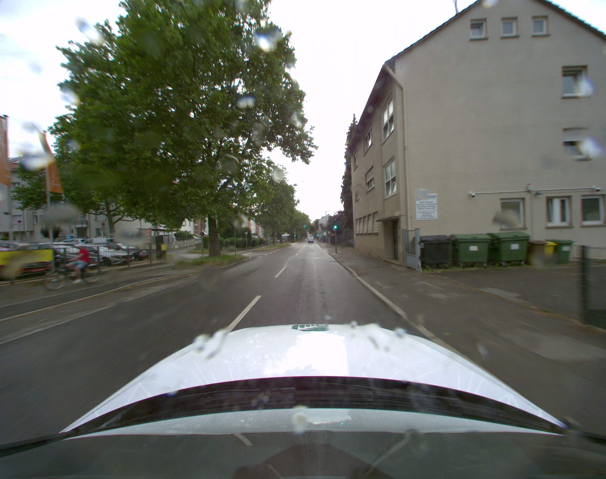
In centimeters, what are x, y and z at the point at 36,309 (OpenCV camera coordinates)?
(-684, 177, 573)

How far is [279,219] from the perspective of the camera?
37.8 meters

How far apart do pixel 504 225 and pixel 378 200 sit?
6.26 m

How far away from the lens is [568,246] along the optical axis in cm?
965

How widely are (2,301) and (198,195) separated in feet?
23.9

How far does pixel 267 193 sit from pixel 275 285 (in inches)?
671

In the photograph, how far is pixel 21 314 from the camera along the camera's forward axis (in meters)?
5.35

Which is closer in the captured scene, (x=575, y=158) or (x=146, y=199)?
(x=575, y=158)

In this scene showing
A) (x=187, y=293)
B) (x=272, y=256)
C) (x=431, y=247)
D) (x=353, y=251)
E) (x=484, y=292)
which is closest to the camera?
(x=484, y=292)

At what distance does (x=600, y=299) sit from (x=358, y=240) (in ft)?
55.7

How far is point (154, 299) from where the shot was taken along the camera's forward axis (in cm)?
596

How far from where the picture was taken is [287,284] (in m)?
7.69

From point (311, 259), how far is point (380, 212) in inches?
234

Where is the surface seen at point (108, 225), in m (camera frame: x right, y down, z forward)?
(-32.20, -1.97, 36.70)

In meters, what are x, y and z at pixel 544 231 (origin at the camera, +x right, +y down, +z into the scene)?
(11.02, -0.31, 10.54)

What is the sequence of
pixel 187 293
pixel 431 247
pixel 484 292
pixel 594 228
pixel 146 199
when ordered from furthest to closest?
pixel 146 199 → pixel 594 228 → pixel 431 247 → pixel 187 293 → pixel 484 292

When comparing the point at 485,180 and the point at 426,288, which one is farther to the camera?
the point at 485,180

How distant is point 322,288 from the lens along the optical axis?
277 inches

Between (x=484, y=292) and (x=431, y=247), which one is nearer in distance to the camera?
(x=484, y=292)

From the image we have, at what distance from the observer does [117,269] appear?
45.3 ft

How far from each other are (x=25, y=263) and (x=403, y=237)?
57.0 ft

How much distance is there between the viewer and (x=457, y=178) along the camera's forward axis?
34.8 ft

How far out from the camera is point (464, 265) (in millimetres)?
9558
